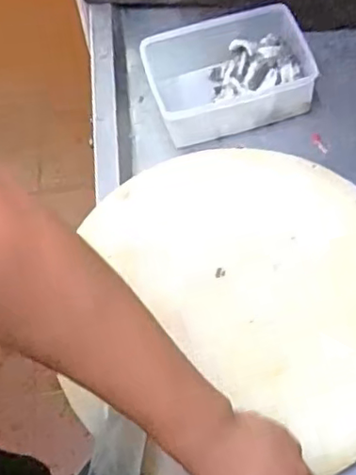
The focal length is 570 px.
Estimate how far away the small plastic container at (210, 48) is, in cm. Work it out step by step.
Endpoints: (153, 96), (311, 51)
Physical size ≈ 21.2 cm
Apparent size = √((311 - 153)² + (96 - 51)²) = 164 px
Distance = focal length × physical size / apparent size = 570 × 21.2 / 164 = 73.7 cm
